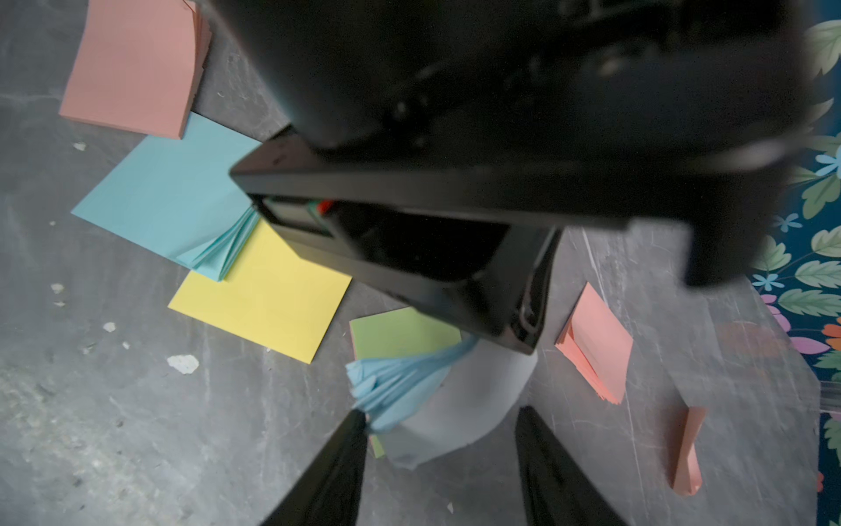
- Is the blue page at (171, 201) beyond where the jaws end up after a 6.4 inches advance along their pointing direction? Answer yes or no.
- no
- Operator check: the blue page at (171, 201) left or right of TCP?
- I'm going with left.
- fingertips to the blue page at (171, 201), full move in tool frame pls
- You'd move 5.7 inches left, 1.6 inches up and 3.6 inches forward.
